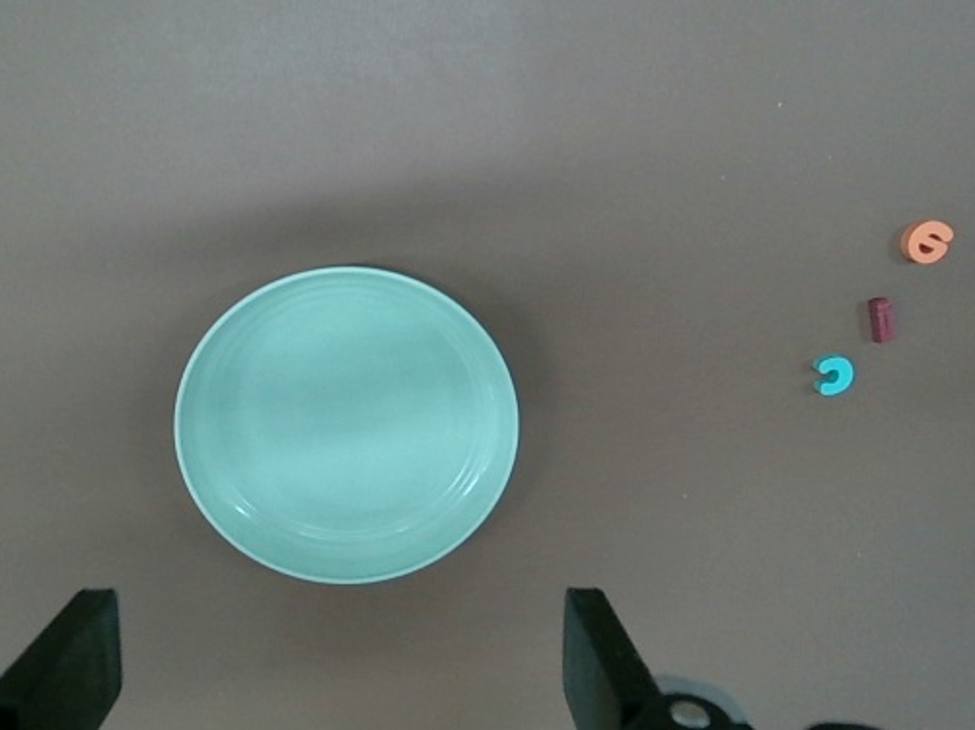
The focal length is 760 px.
### How far away is the round mint-green plate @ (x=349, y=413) from the hand's fingertips in m? Round it. Number only.
0.29

